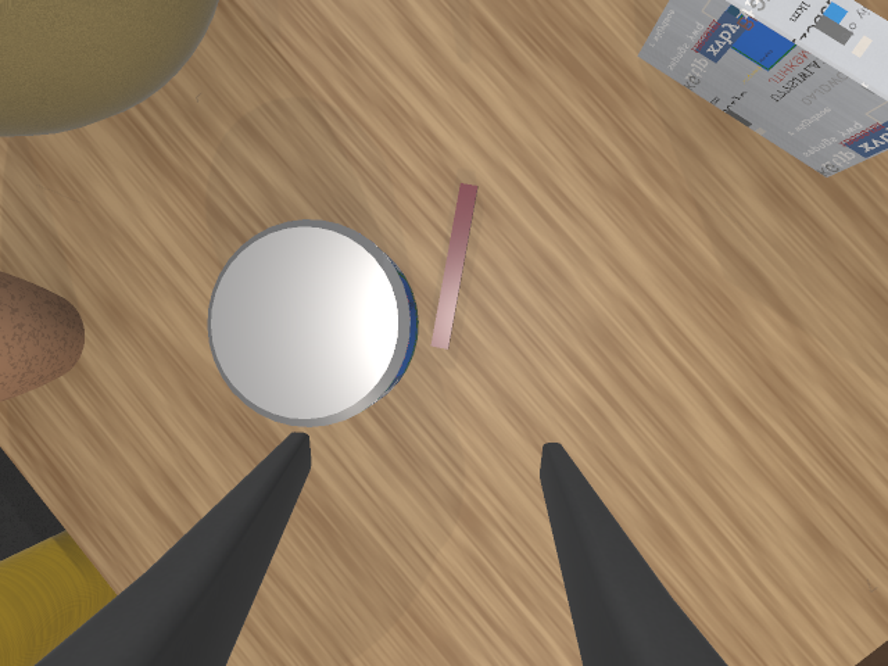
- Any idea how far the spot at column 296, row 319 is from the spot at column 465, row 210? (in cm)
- about 9.0 cm
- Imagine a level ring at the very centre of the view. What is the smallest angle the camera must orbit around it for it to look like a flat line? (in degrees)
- about 86°
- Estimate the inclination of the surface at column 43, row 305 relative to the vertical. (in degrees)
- about 13°
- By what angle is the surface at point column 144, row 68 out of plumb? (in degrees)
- about 20°
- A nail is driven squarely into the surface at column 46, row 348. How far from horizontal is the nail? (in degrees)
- about 12°
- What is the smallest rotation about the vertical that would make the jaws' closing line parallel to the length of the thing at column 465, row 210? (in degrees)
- about 82°
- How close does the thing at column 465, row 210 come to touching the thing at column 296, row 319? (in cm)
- about 0.7 cm
